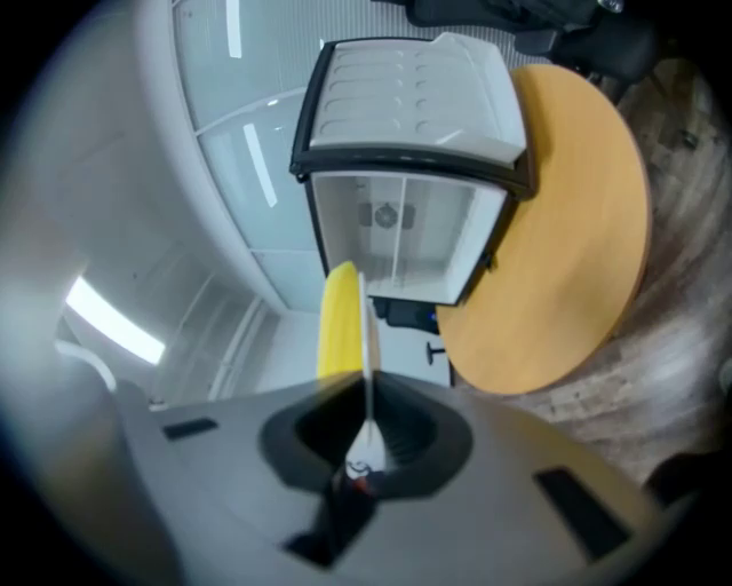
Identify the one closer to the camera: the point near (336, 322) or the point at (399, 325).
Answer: The point near (336, 322).
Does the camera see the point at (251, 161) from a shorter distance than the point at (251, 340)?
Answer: Yes.
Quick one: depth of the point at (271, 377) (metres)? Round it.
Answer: About 1.89 metres.
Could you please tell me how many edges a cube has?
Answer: 12 edges
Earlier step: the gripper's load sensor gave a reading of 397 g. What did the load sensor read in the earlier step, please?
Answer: 397 g
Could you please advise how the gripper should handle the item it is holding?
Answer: Keep a steady, gentle grip so that it neither slips nor gets squashed.
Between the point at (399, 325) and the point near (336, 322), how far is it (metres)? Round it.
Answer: About 1.49 metres.
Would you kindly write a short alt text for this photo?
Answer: Gripper's view of an open white container
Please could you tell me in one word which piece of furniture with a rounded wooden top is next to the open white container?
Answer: Table
